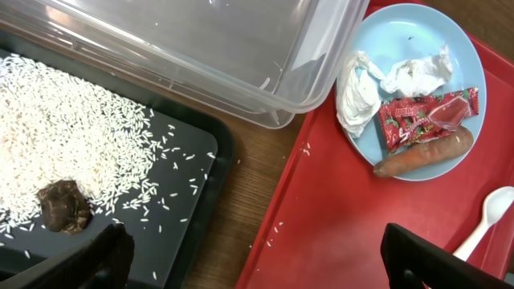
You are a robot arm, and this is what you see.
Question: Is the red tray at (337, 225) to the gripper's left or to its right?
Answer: Right

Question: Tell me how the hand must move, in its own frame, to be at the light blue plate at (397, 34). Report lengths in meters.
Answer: Right 0.154 m, up 0.057 m, forward 0.239 m

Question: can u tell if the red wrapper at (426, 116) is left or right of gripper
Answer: Right

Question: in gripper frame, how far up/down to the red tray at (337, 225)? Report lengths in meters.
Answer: Down 0.122 m

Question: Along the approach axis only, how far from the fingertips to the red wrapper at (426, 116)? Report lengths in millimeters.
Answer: 178 mm

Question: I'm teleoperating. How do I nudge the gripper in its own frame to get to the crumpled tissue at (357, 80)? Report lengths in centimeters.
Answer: Right 9.2 cm, up 2.1 cm, forward 16.9 cm

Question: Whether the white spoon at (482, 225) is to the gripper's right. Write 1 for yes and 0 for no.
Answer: 1

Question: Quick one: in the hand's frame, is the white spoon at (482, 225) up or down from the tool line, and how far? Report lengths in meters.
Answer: Down 0.143 m

